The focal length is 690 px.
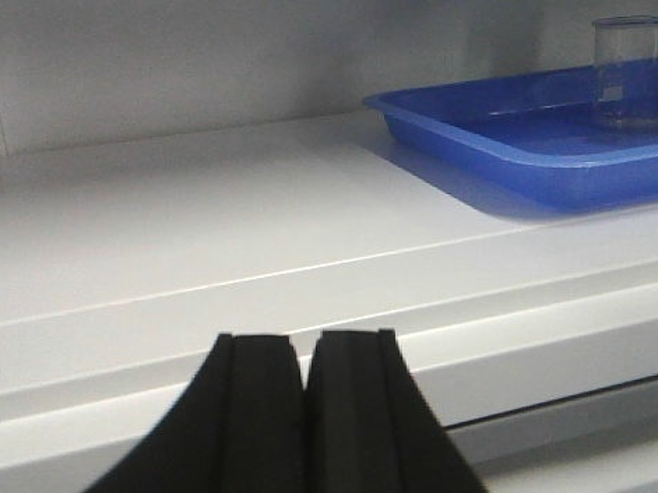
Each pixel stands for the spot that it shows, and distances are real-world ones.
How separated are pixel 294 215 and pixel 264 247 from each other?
4.8cm

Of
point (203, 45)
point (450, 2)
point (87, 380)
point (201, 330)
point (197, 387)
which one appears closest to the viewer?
point (197, 387)

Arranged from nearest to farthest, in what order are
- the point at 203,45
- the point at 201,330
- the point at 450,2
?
the point at 201,330, the point at 203,45, the point at 450,2

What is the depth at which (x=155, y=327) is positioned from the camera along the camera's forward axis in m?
0.263

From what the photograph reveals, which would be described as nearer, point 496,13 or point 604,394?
point 604,394

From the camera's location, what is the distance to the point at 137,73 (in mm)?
588

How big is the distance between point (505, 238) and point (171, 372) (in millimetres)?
164

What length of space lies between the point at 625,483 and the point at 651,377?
0.043 meters

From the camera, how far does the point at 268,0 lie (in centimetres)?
60.1

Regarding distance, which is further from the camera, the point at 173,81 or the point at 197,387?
the point at 173,81

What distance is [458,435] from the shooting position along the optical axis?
0.246 meters

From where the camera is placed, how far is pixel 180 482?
7.6 cm

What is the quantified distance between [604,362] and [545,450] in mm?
43

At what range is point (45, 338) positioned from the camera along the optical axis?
26.0 cm

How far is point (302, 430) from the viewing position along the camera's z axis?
0.300 feet

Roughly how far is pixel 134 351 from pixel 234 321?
0.038 metres

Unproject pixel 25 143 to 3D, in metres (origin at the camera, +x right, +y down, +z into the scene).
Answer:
(-0.259, -0.088, 0.579)

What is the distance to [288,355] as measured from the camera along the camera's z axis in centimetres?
10.7

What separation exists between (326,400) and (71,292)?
0.234 metres

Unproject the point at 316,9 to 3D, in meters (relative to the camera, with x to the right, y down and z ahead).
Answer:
(-0.011, -0.216, 0.616)

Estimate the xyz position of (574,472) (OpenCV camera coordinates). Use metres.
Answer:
(0.093, 0.085, 0.273)

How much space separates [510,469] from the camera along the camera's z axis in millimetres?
269

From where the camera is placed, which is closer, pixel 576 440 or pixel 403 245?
pixel 576 440
